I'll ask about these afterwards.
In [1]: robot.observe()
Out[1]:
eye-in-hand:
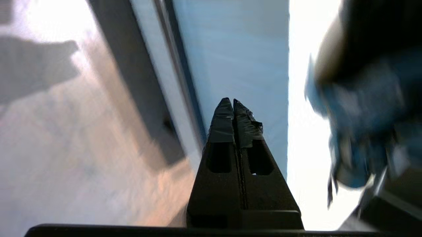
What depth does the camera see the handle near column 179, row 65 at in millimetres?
The camera is 271mm from the handle near column 179, row 65.
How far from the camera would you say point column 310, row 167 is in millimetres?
It's roughly 233mm from the lens.
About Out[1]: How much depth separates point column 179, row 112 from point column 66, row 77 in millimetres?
Looks like 62mm.
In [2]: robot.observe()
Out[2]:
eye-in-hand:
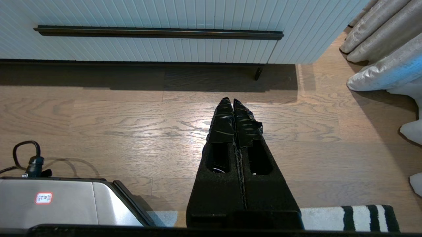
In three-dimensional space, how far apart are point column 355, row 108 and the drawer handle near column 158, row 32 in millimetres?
That's roughly 712mm.
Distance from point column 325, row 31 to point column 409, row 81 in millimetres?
I'd say 402mm.
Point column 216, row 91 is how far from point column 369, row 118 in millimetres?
Just about 554mm.
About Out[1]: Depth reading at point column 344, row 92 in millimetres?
Somewhere near 144mm.
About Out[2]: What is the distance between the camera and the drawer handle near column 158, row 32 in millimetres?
513mm.
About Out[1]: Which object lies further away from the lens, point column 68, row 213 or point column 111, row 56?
Point column 68, row 213 is further away.
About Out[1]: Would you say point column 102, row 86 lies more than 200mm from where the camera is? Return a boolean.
true
